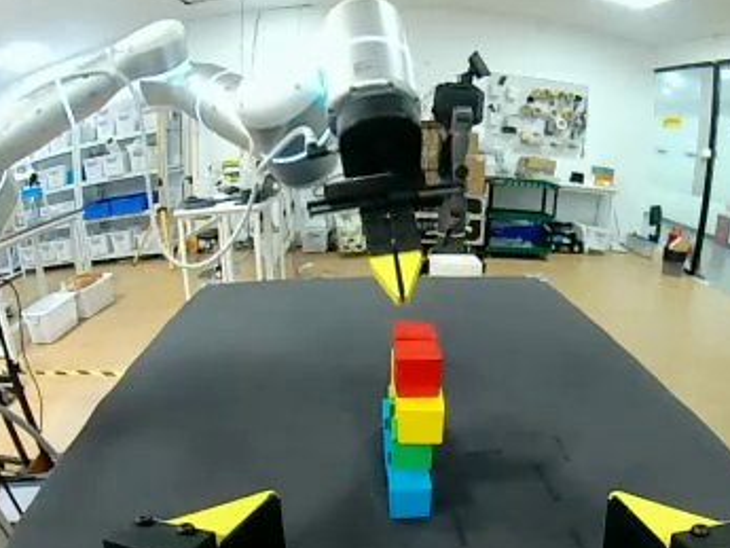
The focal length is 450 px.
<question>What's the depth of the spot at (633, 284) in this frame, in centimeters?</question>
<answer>327 cm</answer>
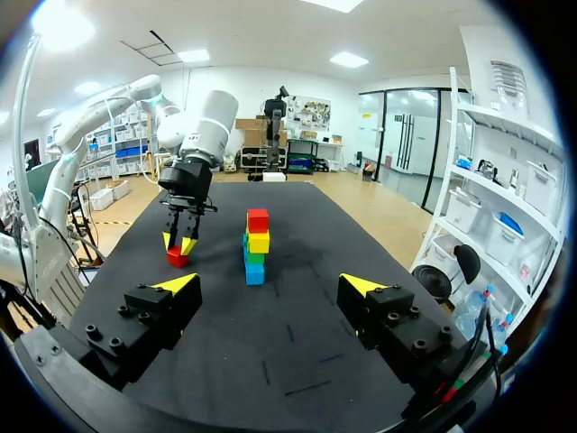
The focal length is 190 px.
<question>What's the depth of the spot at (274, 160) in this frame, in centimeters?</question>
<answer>273 cm</answer>
